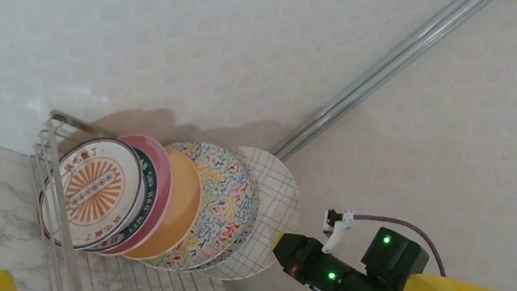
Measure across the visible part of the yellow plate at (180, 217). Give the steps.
True span: about 17.2 cm
Edges: (151, 258), (190, 161)
Span in the image = sqrt((190 - 151)^2 + (258 - 161)^2) = 105 px
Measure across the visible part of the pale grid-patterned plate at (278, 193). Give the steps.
True span: about 22.5 cm
Edges: (243, 278), (273, 156)
Span in the image = sqrt((273 - 243)^2 + (278 - 156)^2) = 126 px
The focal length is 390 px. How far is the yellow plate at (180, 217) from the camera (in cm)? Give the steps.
Depth = focal length * true span / span in the image = 390 * 17.2 / 105 = 63.9 cm
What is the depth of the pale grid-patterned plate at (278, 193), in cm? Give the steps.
Depth = focal length * true span / span in the image = 390 * 22.5 / 126 = 69.6 cm
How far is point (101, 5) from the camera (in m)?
0.513
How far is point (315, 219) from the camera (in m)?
0.856
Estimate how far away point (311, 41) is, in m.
0.700
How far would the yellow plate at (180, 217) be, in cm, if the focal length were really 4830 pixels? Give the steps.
Depth = focal length * true span / span in the image = 4830 * 17.2 / 105 = 791.2 cm
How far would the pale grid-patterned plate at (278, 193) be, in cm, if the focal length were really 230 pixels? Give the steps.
Depth = focal length * true span / span in the image = 230 * 22.5 / 126 = 41.1 cm
